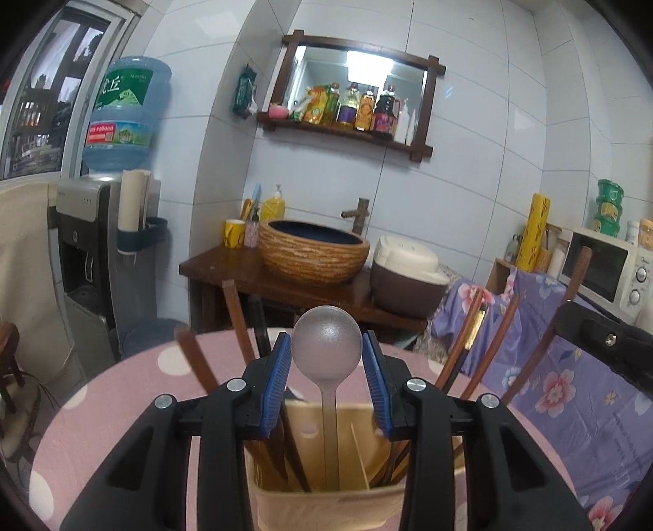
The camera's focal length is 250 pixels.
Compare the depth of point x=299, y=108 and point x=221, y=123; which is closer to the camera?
point x=221, y=123
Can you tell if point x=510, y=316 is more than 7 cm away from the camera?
Yes
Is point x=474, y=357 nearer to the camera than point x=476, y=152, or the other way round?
point x=474, y=357
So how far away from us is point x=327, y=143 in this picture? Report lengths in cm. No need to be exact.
98
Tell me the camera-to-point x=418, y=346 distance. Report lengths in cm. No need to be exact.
70
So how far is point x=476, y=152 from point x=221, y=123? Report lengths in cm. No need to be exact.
109
